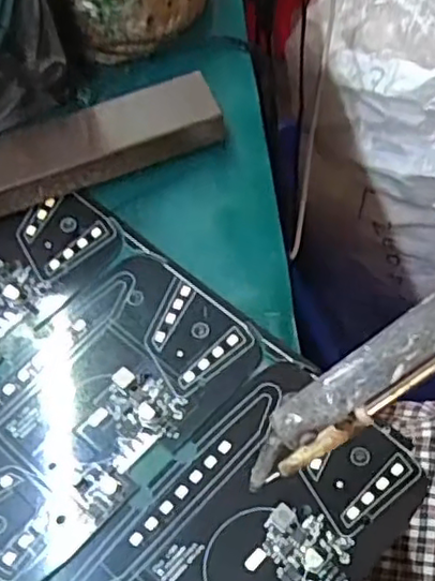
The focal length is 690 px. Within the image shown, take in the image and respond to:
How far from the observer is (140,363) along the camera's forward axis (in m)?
0.269

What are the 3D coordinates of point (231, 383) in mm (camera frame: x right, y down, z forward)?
(6, 36, 261)

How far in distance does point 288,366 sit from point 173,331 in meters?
0.048

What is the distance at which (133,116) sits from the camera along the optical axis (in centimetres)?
32.3

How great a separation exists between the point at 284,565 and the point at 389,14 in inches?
24.91

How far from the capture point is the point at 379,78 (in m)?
0.677

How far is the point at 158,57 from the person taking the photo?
14.05 inches

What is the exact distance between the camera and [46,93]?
1.122 ft

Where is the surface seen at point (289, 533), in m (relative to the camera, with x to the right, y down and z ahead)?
(0.025, 0.084, 0.227)

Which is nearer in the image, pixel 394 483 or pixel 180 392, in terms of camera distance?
pixel 394 483

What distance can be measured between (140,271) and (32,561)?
0.123 m

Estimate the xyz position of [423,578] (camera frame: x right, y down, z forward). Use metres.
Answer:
(0.106, 0.147, 0.330)

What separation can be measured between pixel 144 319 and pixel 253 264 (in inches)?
1.99

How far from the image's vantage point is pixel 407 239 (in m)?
0.799

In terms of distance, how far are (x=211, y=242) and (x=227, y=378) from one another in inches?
2.55

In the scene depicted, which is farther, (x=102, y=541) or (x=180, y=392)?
(x=180, y=392)

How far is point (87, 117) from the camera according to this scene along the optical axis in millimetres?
324

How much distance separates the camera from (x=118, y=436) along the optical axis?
0.829 feet

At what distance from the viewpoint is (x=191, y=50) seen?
0.357 metres

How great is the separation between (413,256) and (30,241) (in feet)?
1.946
